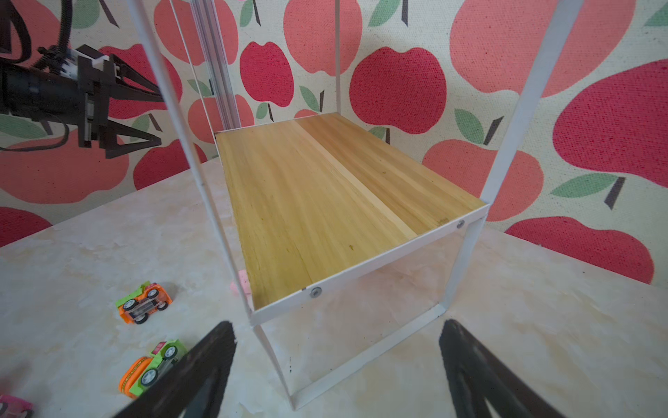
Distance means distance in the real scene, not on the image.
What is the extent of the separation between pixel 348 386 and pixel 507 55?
44.3 cm

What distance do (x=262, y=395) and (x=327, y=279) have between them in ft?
0.577

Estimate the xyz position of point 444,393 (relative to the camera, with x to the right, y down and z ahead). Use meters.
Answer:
(0.107, 0.181, 0.232)

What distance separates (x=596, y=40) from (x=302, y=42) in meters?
0.457

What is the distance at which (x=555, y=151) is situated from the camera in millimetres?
343

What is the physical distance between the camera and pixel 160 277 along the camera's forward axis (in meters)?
0.341

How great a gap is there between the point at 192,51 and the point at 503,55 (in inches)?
26.80

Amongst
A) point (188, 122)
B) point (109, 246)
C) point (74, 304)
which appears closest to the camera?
point (74, 304)

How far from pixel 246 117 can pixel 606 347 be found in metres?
0.814

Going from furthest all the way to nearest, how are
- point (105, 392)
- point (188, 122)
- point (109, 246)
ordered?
point (188, 122) → point (109, 246) → point (105, 392)

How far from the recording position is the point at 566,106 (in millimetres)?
318

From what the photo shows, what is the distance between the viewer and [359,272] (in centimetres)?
15.6

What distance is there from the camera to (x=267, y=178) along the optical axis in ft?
0.774

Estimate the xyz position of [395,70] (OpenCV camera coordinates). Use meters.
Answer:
(0.105, -0.214, 0.418)

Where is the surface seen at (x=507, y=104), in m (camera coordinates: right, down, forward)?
(0.257, -0.133, 0.352)

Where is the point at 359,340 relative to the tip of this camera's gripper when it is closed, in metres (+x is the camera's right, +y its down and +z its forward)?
(0.028, 0.104, 0.177)

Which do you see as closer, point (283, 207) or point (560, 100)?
point (283, 207)

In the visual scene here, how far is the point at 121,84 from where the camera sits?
310 mm

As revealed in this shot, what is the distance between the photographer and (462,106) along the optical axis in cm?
38.4

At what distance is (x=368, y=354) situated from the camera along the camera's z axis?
260 mm

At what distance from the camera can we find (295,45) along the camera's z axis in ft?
1.650

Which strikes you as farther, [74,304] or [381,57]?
[381,57]

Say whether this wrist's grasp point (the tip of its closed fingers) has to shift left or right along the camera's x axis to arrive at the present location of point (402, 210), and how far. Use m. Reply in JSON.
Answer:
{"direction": "right", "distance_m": 0.057}

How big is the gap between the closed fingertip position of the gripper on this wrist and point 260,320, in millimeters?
57

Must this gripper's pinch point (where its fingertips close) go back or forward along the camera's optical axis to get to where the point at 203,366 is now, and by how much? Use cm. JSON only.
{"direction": "back", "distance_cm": 2.1}

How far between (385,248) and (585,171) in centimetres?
37.1

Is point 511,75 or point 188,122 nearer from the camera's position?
point 511,75
